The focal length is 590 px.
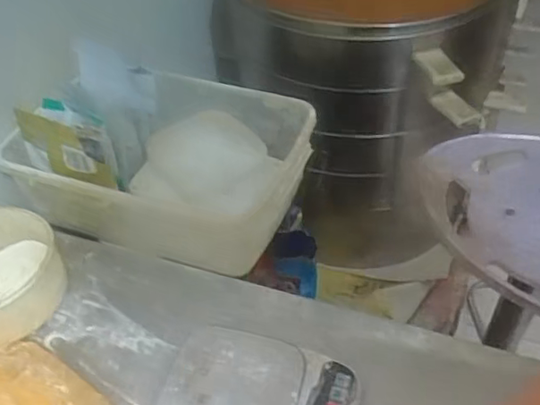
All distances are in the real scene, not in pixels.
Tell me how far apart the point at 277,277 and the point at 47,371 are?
476 millimetres

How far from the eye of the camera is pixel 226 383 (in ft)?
1.912

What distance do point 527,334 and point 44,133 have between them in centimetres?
75.8

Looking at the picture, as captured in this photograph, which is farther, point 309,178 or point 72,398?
point 309,178

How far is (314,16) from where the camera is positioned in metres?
0.891

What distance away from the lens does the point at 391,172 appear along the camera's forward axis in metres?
1.078

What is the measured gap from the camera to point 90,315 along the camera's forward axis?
687mm

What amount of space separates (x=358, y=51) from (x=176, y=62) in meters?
0.568

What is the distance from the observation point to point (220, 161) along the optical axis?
815 millimetres

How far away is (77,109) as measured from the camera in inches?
30.38

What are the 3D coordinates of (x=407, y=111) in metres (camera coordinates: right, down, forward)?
(0.226, -0.150, 0.974)

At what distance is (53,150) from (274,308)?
0.329 m

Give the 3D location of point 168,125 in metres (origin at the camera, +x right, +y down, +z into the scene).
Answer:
(-0.143, -0.109, 0.844)

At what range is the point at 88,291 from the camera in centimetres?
70.9

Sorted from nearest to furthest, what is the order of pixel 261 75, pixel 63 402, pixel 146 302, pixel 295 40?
1. pixel 63 402
2. pixel 146 302
3. pixel 295 40
4. pixel 261 75

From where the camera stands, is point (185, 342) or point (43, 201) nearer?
point (185, 342)

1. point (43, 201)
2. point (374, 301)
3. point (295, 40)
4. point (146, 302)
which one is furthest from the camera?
point (374, 301)

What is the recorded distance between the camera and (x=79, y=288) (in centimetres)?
71.3

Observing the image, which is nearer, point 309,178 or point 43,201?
point 43,201

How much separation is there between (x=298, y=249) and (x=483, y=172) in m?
0.314

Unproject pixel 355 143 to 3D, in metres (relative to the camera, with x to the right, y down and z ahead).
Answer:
(0.149, -0.103, 1.032)

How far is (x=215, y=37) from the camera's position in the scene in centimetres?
126.3

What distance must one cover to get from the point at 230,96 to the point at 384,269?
605 mm
